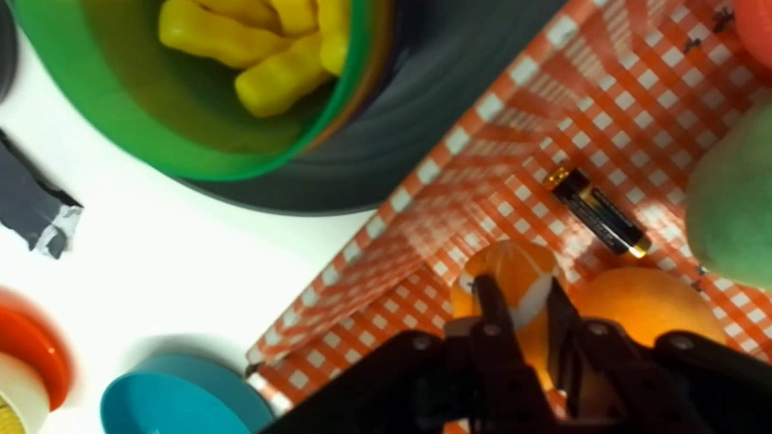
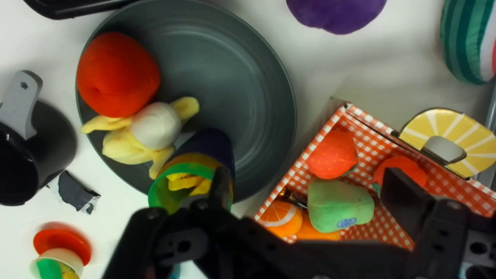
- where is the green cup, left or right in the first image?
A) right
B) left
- B
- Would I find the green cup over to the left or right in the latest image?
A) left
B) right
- A
